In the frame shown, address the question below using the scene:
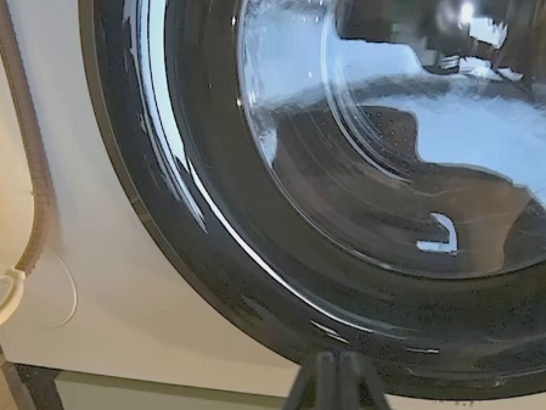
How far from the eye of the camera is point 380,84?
426 millimetres

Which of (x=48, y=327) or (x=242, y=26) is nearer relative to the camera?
(x=242, y=26)

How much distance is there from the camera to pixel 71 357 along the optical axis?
617mm

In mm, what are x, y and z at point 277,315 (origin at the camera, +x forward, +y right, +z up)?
(469, 4, -89)

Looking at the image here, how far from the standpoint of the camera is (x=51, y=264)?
57.2 cm

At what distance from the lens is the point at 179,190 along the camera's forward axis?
45.9 centimetres

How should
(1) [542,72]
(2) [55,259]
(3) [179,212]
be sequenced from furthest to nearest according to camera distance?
(2) [55,259] > (3) [179,212] > (1) [542,72]

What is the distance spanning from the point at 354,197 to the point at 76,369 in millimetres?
360

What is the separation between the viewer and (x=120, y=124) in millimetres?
450

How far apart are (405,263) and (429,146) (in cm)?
9.0

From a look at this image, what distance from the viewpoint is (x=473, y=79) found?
0.407m

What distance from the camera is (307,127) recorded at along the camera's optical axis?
17.54 inches

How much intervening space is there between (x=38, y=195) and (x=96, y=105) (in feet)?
0.377

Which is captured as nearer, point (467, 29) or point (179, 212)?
point (467, 29)

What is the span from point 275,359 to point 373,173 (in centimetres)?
20.1

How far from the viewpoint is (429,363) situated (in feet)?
1.464

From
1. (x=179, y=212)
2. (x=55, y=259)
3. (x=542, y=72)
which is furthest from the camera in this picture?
(x=55, y=259)

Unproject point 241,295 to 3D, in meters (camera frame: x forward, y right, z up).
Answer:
(0.470, -0.025, -0.072)

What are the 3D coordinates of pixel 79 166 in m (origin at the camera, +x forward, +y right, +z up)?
(0.519, -0.158, 0.030)

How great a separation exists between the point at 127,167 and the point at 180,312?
15.3cm

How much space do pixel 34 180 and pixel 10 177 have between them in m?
0.020

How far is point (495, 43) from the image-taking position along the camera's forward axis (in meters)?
0.395
